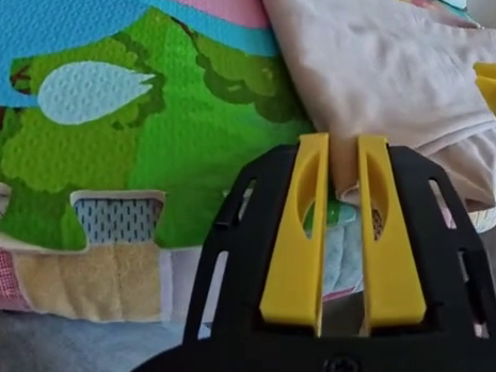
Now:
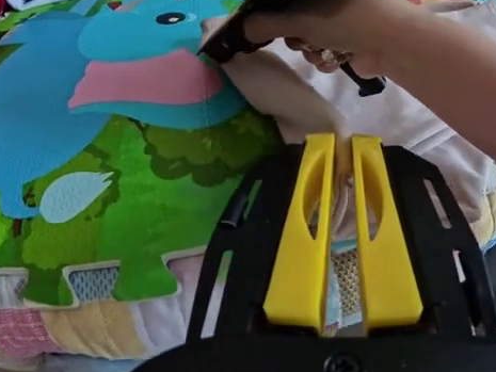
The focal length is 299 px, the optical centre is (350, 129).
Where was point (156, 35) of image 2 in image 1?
out of view
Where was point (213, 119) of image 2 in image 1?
[270, 52]
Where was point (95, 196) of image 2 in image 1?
[128, 99]
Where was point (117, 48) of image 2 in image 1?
out of view
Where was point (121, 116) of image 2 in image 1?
[161, 12]
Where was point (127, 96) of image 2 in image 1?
out of view
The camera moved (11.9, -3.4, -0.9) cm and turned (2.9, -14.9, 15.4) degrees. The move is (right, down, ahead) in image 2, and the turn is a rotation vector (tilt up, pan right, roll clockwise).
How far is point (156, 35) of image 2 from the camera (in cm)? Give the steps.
Match in image 1: out of view, so can't triangulate
Depth by eye ≈ 37.5 cm
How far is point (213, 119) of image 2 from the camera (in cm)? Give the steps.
Match in image 1: (270, 52)
Lens distortion: too large to triangulate
Depth by eye ≈ 28.1 cm
